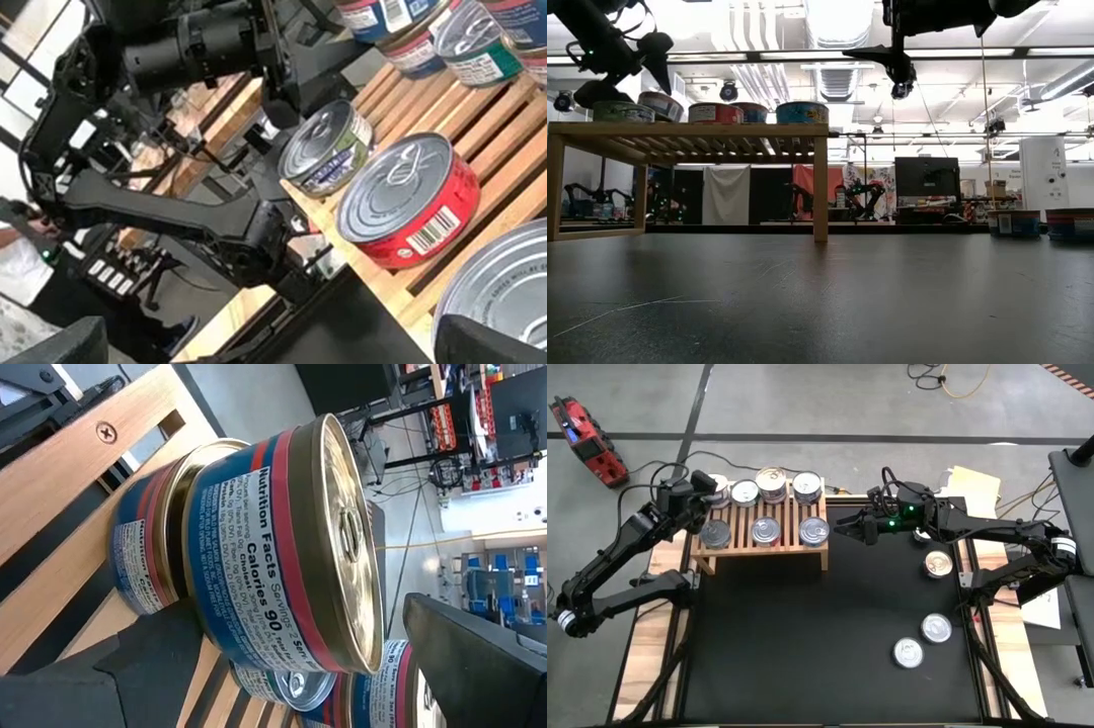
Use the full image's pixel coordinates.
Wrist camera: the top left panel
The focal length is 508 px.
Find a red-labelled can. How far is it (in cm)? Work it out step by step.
Location: (410, 198)
Edge pixels: (362, 251), (458, 155)
Apparent size = √((458 - 362)² + (251 - 155)²) = 136 px
Real size ≈ 7.6 cm
Depth = focal length · real size / apparent size = 508 · 7.6 / 136 = 28.4 cm
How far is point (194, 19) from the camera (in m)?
0.411
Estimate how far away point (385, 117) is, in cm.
43.9
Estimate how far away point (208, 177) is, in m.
1.816
